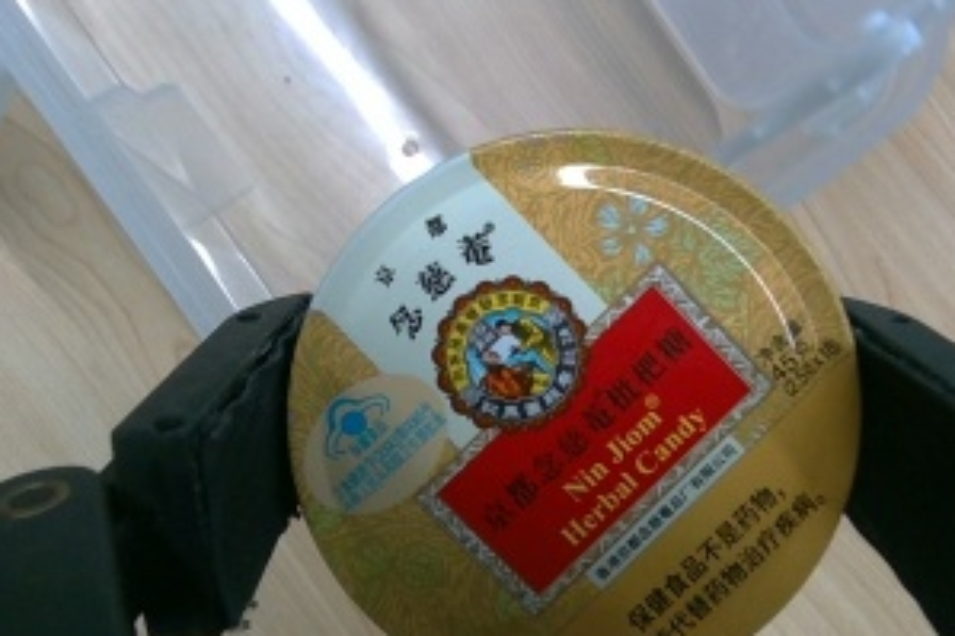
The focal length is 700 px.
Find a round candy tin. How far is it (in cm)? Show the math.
Pixel: (573, 394)
Edge pixels: (292, 401), (857, 401)
Size in the image = 857 - 292 = 565 px
Real size: about 6.4 cm
Distance = focal length * real size / size in the image = 700 * 6.4 / 565 = 7.9 cm
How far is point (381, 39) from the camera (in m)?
0.248
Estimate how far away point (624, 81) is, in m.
0.262
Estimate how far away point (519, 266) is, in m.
0.075
